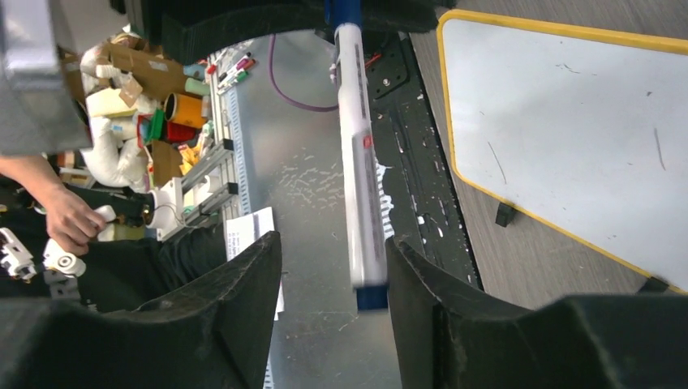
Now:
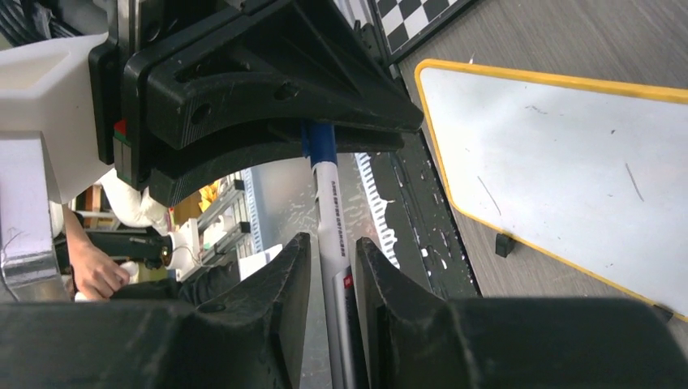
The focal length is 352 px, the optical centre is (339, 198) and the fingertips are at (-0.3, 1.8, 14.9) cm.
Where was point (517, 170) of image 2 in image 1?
[532, 136]
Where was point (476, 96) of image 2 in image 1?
[502, 52]
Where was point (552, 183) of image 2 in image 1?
[569, 150]
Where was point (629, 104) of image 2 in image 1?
[675, 62]
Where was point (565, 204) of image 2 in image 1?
[578, 173]
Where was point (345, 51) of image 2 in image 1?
out of view
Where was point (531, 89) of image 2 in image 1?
[566, 45]
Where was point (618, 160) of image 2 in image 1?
[647, 125]
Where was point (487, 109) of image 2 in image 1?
[512, 67]
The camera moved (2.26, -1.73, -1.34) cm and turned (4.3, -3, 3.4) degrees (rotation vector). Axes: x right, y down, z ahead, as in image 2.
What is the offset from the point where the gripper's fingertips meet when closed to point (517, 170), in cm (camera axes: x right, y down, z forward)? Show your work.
Match in image 1: (532, 136)
Lens distortion: small
Without the rotation = (532, 136) rotated by (-4.3, 3, -3.4) degrees = (551, 149)
Shift in x = 551 - 517 = 34 px
Pixels from centre = 551 - 339 = 212 px
Depth = (focal length · move right - pixels from centre · move ahead) / shift = (352 · 2.26 - 212 · (-1.34)) / 34 = (795.52 - (-284.08)) / 34 = 1079.6 / 34 = 31.8 cm
Right of the camera = (x - centre x) · depth / focal length = (517 - 339) · 31.8 / 352 = 16.1 cm
Down from the camera = (y - centre y) · depth / focal length = (170 - 198) · 31.8 / 352 = -2.5 cm
From the fingertips = (right, down, depth) - fingertips = (16.1, -2.5, 31.8) - (-0.3, 1.8, 14.9) = (16.4, -4.3, 16.9) cm
Is that point where the fingertips would close? no
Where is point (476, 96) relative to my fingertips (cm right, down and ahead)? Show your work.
Match in image 1: (502, 52)
Lens distortion: small
Without the rotation = (502, 52) rotated by (-4.3, 3, -3.4) degrees = (512, 69)
Shift in x = 512 - 476 = 36 px
Pixels from centre = 512 - 339 = 173 px
Depth = (focal length · move right - pixels from centre · move ahead) / shift = (352 · 2.26 - 173 · (-1.34)) / 36 = (795.52 - (-231.82)) / 36 = 1027.34 / 36 = 28.5 cm
Right of the camera = (x - centre x) · depth / focal length = (476 - 339) · 28.5 / 352 = 11.1 cm
Down from the camera = (y - centre y) · depth / focal length = (96 - 198) · 28.5 / 352 = -8.3 cm
From the fingertips = (right, down, depth) - fingertips = (11.1, -8.3, 28.5) - (-0.3, 1.8, 14.9) = (11.4, -10.1, 13.6) cm
Is that point where the fingertips would close? no
